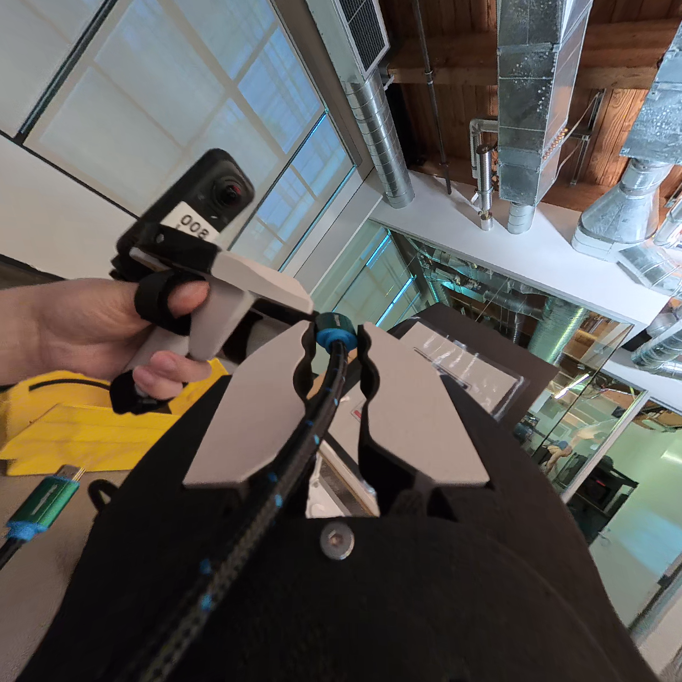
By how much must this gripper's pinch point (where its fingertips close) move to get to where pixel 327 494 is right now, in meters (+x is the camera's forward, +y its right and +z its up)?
(0.477, -0.028, -0.341)

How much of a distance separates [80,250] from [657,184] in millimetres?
4028

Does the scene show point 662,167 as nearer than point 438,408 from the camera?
No

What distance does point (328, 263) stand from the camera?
362.6 cm

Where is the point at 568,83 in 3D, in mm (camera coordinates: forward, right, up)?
(1630, 1294, 1468)

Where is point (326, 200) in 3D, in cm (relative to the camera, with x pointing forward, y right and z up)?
(365.1, -17.9, 179.7)

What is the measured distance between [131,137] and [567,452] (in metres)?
6.309

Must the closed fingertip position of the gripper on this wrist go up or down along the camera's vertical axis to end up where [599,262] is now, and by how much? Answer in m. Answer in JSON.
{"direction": "up", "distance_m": 0.650}

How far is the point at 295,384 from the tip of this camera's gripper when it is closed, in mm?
58

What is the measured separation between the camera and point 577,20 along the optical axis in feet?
4.465

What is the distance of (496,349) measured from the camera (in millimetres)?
587

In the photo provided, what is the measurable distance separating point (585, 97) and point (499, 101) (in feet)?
2.978

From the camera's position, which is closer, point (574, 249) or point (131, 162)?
point (131, 162)

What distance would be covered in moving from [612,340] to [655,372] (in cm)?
53.0

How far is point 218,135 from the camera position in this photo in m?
2.524

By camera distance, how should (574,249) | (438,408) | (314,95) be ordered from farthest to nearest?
(314,95)
(574,249)
(438,408)

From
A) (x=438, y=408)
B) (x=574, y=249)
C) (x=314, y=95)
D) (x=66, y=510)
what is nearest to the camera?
(x=438, y=408)

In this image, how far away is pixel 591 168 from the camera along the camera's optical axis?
2518 mm

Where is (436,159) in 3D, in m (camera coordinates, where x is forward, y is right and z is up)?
(3.480, 1.156, 2.205)

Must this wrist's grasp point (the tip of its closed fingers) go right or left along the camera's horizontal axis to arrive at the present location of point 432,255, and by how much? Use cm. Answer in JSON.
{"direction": "right", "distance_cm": 132.6}

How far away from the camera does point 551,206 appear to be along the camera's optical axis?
2.716 m

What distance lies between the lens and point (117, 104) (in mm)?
2024

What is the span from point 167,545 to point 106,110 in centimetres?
302.1

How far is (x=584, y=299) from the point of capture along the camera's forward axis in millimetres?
2377

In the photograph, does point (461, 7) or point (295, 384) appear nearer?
point (295, 384)

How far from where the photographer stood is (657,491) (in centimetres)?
328.6

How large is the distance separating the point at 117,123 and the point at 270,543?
3.045 metres
